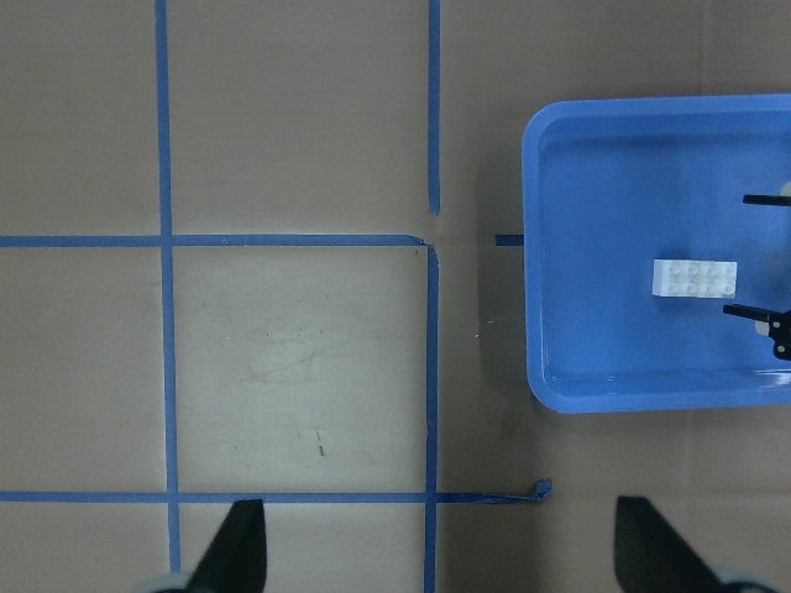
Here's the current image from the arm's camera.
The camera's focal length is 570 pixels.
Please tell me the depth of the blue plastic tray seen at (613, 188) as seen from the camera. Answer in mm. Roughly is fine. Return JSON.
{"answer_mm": 515}

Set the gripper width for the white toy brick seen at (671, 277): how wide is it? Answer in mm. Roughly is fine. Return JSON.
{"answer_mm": 31}

